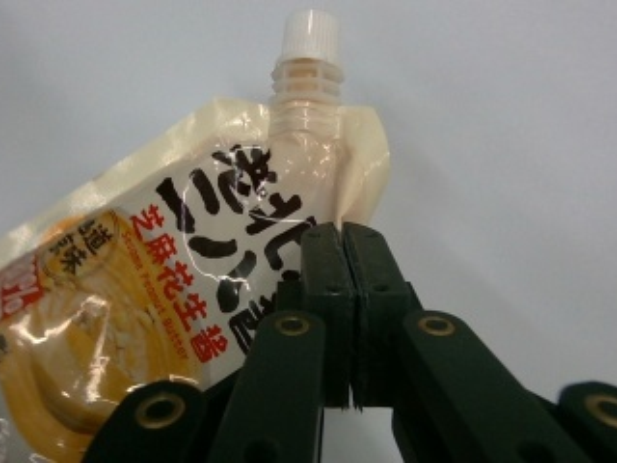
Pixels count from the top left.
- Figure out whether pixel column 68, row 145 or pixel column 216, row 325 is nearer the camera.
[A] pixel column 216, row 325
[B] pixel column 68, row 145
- [A] pixel column 216, row 325
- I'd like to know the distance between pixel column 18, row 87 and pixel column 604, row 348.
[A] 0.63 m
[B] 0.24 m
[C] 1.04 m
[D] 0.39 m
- [B] 0.24 m
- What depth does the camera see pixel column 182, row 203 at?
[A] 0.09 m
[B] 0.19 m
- [A] 0.09 m
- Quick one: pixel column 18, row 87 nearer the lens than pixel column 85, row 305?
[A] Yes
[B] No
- [B] No
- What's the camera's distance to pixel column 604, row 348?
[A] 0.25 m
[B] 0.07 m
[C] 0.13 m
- [C] 0.13 m
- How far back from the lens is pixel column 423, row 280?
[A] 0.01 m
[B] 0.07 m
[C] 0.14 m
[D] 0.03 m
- [C] 0.14 m
